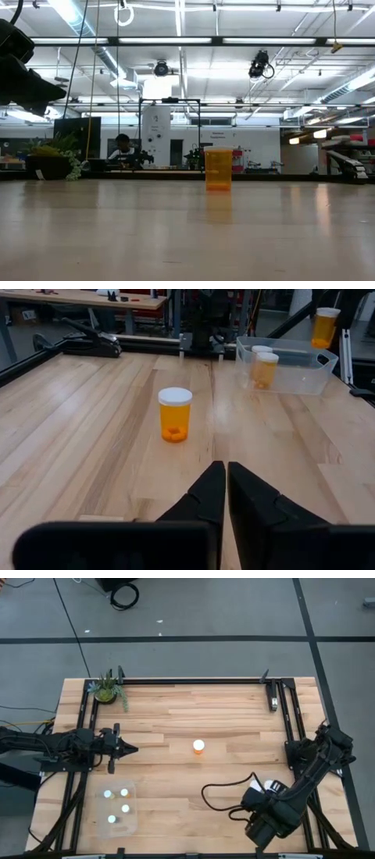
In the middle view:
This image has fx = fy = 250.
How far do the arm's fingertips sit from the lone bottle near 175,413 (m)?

0.242 m

